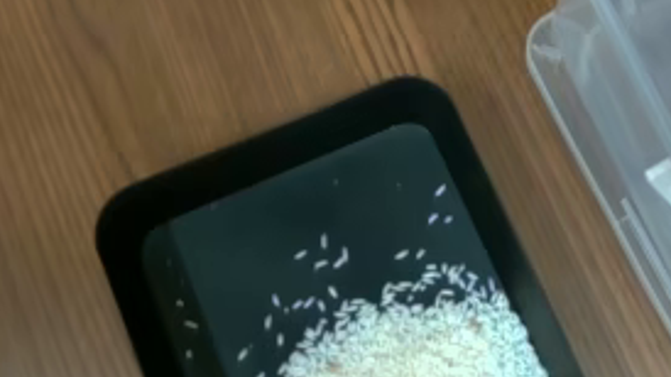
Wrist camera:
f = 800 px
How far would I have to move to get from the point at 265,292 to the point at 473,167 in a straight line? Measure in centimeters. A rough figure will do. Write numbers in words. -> thirteen centimetres
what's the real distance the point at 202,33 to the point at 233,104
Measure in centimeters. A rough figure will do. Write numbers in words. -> five centimetres
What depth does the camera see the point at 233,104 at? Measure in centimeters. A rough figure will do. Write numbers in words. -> forty-four centimetres
